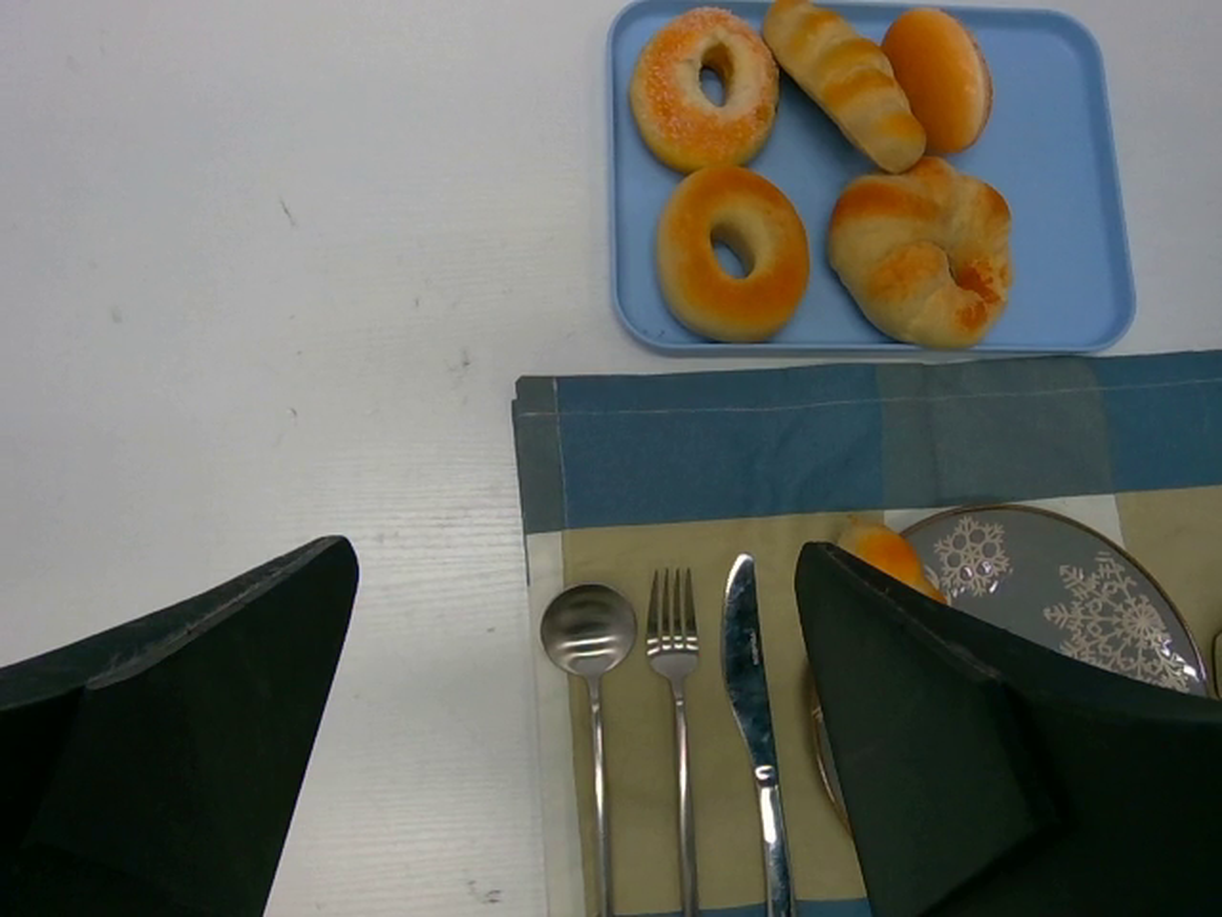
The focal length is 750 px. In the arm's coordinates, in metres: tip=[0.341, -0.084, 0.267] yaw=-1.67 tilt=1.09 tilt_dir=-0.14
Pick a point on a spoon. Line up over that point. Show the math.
Spoon: pixel (587, 629)
Going straight down, the gripper lands at: (555, 599)
Offset right in the picture ≈ 0.017 m
Offset up in the picture ≈ -0.014 m
Picture right, in the arm's axes = (cos(yaw), sin(yaw)) = (cos(-1.67), sin(-1.67)) = (-0.099, -0.995)
Picture up, in the arm's axes = (-sin(yaw), cos(yaw)) = (0.995, -0.099)
Move = offset right × picture right + offset up × picture up = 0.017 × (-0.099, -0.995) + (-0.014) × (0.995, -0.099) = (-0.016, -0.016) m
New position = tip + move = (0.341, -0.084) + (-0.016, -0.016) = (0.325, -0.100) m
Distance to move = √((-0.016)² + (-0.016)²) = 0.023 m
Already lined up (within 0.02 m)? 0.023 ≥ 0.02, so no
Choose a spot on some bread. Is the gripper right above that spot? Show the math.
Bread: pixel (837, 65)
Going straight down, the gripper lands at: (555, 599)
Offset right in the picture ≈ 0.142 m
Offset up in the picture ≈ 0.277 m
Picture right, in the arm's axes = (cos(yaw), sin(yaw)) = (cos(-1.67), sin(-1.67)) = (-0.099, -0.995)
Picture up, in the arm's axes = (-sin(yaw), cos(yaw)) = (0.995, -0.099)
Move = offset right × picture right + offset up × picture up = 0.142 × (-0.099, -0.995) + 0.277 × (0.995, -0.099) = (0.262, -0.169) m
New position = tip + move = (0.341, -0.084) + (0.262, -0.169) = (0.603, -0.253) m
Distance to move = √(0.262² + (-0.169)²) = 0.312 m
Lined up (within 0.02 m)? 0.312 ≥ 0.02, so no
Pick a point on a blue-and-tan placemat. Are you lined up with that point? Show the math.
Blue-and-tan placemat: pixel (690, 469)
Going straight down, the gripper lands at: (555, 599)
Offset right in the picture ≈ 0.071 m
Offset up in the picture ≈ 0.070 m
Picture right, in the arm's axes = (cos(yaw), sin(yaw)) = (cos(-1.67), sin(-1.67)) = (-0.099, -0.995)
Picture up, in the arm's axes = (-sin(yaw), cos(yaw)) = (0.995, -0.099)
Move = offset right × picture right + offset up × picture up = 0.071 × (-0.099, -0.995) + 0.070 × (0.995, -0.099) = (0.063, -0.078) m
New position = tip + move = (0.341, -0.084) + (0.063, -0.078) = (0.404, -0.162) m
Distance to move = √(0.063² + (-0.078)²) = 0.100 m
Lined up (within 0.02 m)? 0.100 ≥ 0.02, so no
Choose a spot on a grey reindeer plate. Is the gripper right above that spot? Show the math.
Grey reindeer plate: pixel (1037, 574)
Going straight down, the gripper lands at: (555, 599)
Offset right in the picture ≈ 0.259 m
Offset up in the picture ≈ 0.016 m
Picture right, in the arm's axes = (cos(yaw), sin(yaw)) = (cos(-1.67), sin(-1.67)) = (-0.099, -0.995)
Picture up, in the arm's axes = (-sin(yaw), cos(yaw)) = (0.995, -0.099)
Move = offset right × picture right + offset up × picture up = 0.259 × (-0.099, -0.995) + 0.016 × (0.995, -0.099) = (-0.010, -0.259) m
New position = tip + move = (0.341, -0.084) + (-0.010, -0.259) = (0.331, -0.343) m
Distance to move = √((-0.010)² + (-0.259)²) = 0.259 m
Lined up (within 0.02 m)? 0.259 ≥ 0.02, so no
